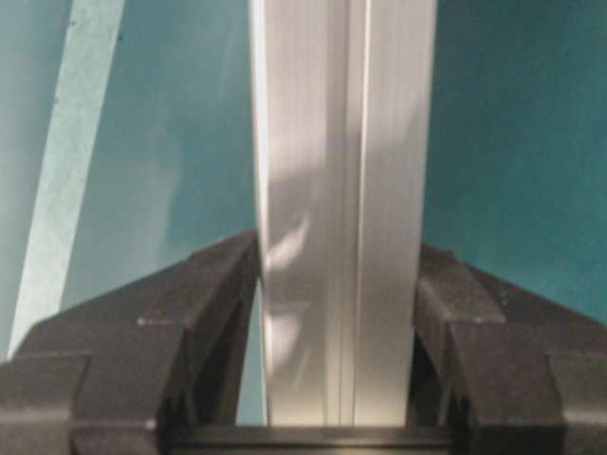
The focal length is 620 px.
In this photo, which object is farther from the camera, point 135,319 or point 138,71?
point 138,71

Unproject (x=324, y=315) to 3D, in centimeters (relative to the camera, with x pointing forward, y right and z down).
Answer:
(12.0, 0.5, 1.5)

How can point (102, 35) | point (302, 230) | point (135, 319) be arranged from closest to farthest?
point (135, 319)
point (302, 230)
point (102, 35)

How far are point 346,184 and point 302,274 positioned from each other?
1.9 cm

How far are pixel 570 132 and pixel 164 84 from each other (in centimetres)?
10.7

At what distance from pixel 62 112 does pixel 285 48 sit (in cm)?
7.5

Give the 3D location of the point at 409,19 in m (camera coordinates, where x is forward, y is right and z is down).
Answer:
(0.101, 0.018, -0.035)

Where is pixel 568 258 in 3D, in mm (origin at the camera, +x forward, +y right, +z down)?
(178, 78, 6)

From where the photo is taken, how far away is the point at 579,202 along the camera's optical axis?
0.172 meters

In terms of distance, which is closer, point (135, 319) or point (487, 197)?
point (135, 319)

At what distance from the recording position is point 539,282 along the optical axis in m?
0.180

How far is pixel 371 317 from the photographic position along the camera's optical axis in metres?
0.119

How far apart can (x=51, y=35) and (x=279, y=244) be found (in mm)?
80

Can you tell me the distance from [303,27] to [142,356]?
0.059 metres

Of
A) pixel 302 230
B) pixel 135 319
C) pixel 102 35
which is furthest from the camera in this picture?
pixel 102 35

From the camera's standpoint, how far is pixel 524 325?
89 millimetres

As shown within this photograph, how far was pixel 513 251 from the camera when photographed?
0.176 m

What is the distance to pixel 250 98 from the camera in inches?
6.09

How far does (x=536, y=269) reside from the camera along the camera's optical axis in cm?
17.9

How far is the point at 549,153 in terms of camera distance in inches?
6.54

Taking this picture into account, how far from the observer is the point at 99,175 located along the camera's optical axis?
15.9 centimetres

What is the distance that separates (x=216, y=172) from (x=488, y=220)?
0.250ft
